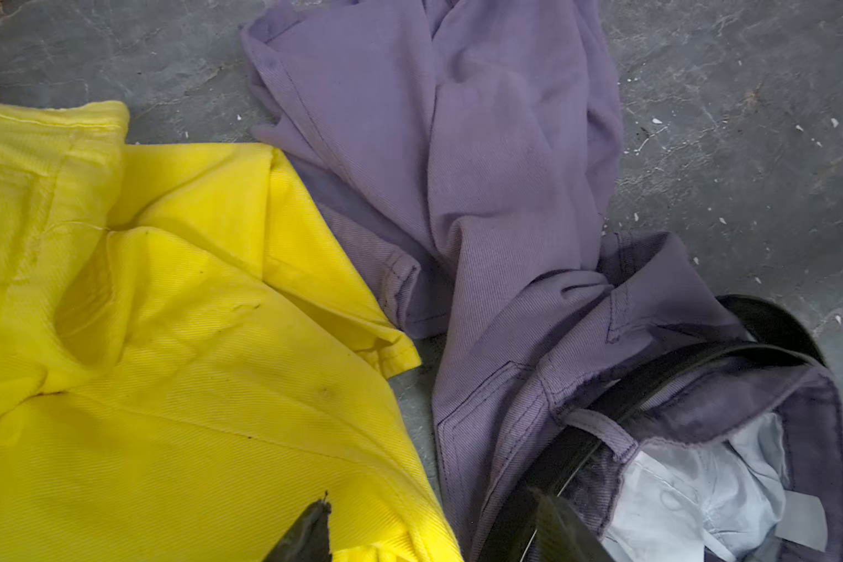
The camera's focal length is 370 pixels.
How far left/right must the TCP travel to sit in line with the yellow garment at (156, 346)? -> left: 144 millimetres
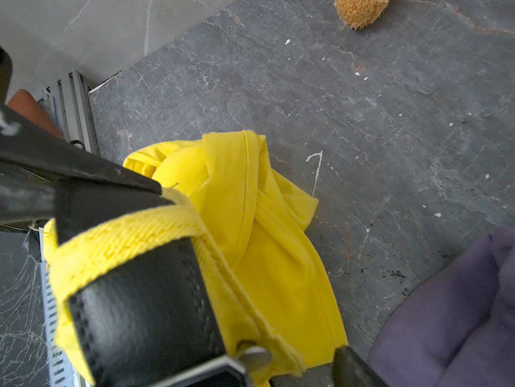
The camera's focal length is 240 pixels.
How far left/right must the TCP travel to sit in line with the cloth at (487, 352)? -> right: 222 millimetres
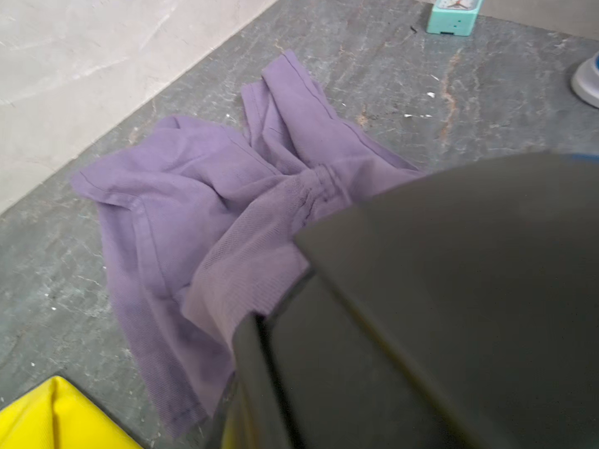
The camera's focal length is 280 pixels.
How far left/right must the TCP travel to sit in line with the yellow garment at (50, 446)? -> left: 198 millimetres
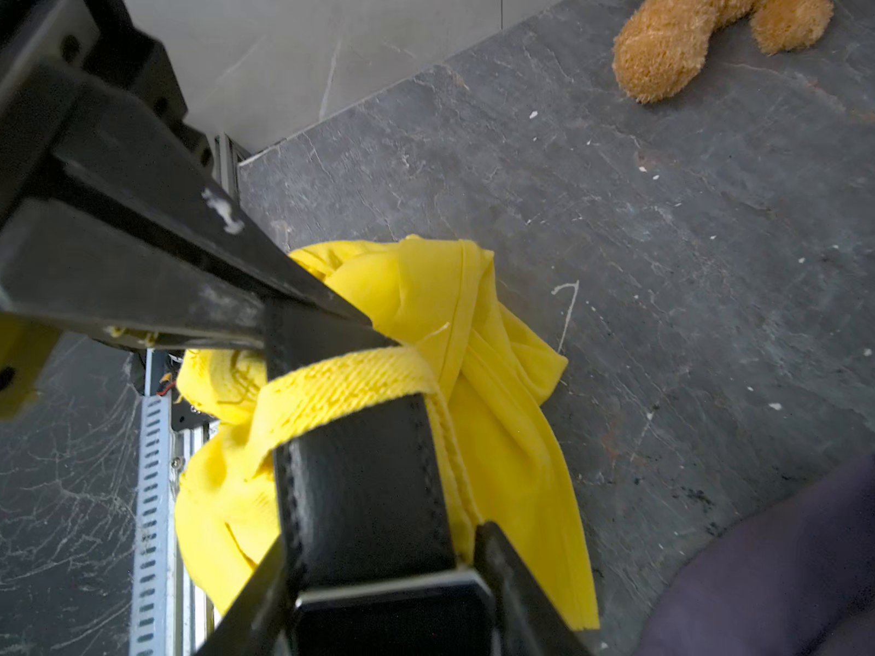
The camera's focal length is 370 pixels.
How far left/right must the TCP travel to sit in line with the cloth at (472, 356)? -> right: 57 millimetres
